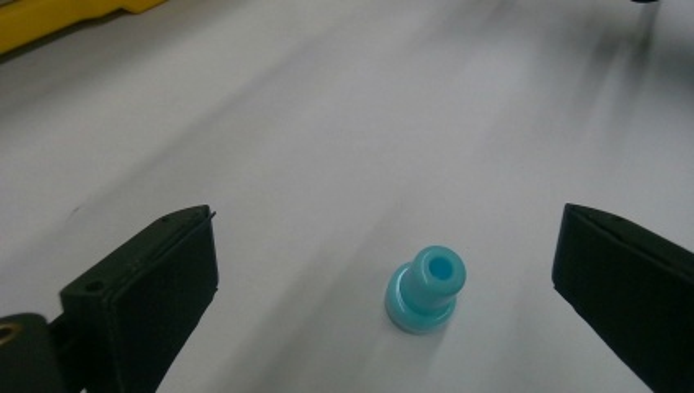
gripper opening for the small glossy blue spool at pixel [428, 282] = 2.5 cm
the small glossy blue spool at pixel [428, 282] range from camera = 11.4 cm
